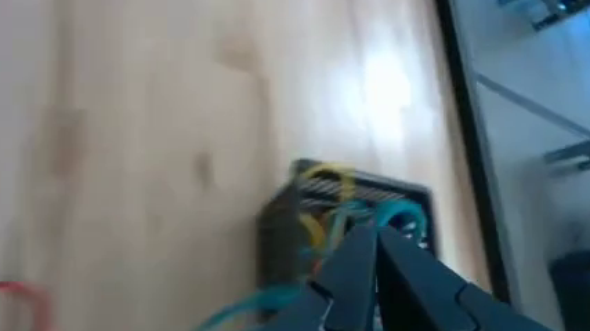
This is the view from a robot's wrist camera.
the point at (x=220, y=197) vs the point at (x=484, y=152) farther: The point at (x=484, y=152)
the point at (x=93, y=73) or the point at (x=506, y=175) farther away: The point at (x=506, y=175)
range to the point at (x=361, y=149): 13.1 in
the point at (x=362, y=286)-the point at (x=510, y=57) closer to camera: The point at (x=362, y=286)
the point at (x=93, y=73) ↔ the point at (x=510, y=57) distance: 120.7 in
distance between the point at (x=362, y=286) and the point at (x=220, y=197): 7.2 in
